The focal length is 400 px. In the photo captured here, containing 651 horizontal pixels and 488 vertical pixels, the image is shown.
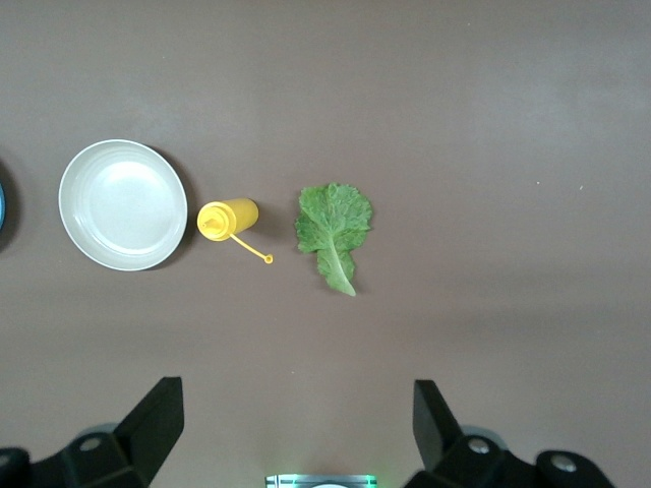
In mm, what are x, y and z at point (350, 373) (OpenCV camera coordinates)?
(37, 213, 656)

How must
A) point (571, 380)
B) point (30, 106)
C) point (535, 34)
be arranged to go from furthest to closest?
point (571, 380), point (30, 106), point (535, 34)

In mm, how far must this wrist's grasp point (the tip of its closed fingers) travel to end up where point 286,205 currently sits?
465

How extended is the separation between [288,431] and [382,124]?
53.3 centimetres

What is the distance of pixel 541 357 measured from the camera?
638 millimetres

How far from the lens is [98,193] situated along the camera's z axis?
0.61m

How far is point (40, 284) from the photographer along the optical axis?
25.53 inches

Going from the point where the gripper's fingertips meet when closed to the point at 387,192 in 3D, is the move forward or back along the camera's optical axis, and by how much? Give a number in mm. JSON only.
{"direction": "forward", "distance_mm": 436}

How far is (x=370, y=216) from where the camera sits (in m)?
0.61

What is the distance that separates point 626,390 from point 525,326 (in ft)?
0.68

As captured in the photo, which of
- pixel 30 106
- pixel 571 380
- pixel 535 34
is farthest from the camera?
pixel 571 380

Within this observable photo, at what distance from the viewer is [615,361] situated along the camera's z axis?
0.63 meters

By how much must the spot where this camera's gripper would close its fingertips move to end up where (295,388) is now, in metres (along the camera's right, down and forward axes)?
(-0.044, 0.183, 0.500)

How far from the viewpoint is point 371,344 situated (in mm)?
645

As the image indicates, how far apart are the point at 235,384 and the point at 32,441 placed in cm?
39.4

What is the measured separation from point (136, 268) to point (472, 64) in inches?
23.17

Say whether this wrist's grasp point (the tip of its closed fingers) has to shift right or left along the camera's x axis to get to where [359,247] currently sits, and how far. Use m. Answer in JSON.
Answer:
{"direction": "right", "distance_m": 0.060}

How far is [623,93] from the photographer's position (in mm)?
561

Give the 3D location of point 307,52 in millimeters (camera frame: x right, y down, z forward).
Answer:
(-29, -280, 567)

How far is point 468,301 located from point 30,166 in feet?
2.38

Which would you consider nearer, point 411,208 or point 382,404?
point 411,208

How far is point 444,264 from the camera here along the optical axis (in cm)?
61.6

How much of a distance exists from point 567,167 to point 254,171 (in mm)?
469

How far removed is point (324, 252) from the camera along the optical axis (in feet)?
1.96

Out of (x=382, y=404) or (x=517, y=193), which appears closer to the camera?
(x=517, y=193)

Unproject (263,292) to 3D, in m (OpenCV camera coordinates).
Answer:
(-0.103, 0.075, 0.636)
